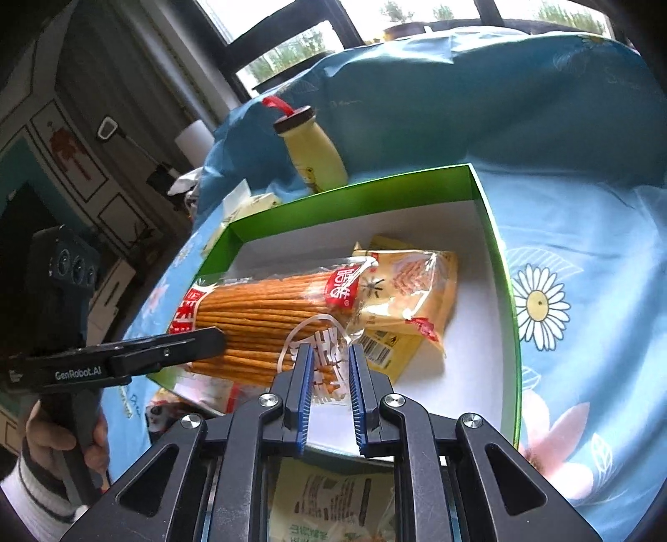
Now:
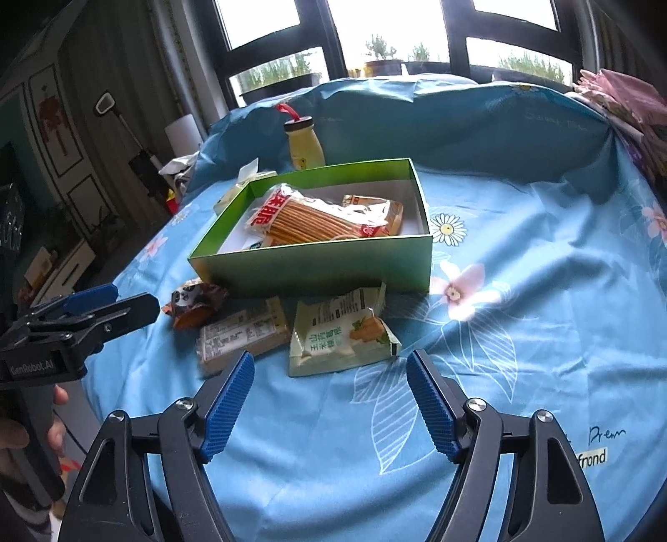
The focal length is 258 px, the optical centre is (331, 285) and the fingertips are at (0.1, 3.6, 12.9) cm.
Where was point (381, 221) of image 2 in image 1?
[422, 312]
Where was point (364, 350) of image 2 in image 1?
out of view
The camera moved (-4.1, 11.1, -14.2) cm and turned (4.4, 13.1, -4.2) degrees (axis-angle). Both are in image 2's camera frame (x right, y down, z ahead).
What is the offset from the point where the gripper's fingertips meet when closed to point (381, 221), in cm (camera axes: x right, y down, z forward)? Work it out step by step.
Match in image 1: (422, 312)
Lens distortion: small
With the camera's turn undone = (422, 312) rotated by (-4.4, -13.1, 4.2) degrees = (357, 335)
Shift in y = 335 − 221 = 114 px
Pixels from centre = 335 − 285 = 50 px
Depth = (focal length × move down − pixels from centre × move ahead) / shift = (258 × 11.1 − 50 × (-14.2)) / 114 = (2863.8 − (-710)) / 114 = 3573.8 / 114 = 31.3 cm
Right of the camera ≈ 6.3 cm
Down from the camera ≈ -8.0 cm
Offset = (right, down, depth) − fingertips = (6.3, -8.0, 31.3) − (0.1, 3.6, 12.9) = (6.2, -11.6, 18.4) cm
Is that point where the fingertips would close? no
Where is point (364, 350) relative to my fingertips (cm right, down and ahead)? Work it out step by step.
Match in image 1: out of view, so can't triangulate
Depth by eye ≈ 21.0 cm
Right of the camera ≈ 2.8 cm
Down from the camera ≈ 5.4 cm
Offset = (right, down, depth) − fingertips = (2.8, 5.4, 21.0) − (0.1, 3.6, 12.9) = (2.7, 1.8, 8.1) cm
Is that point where the fingertips would close? no
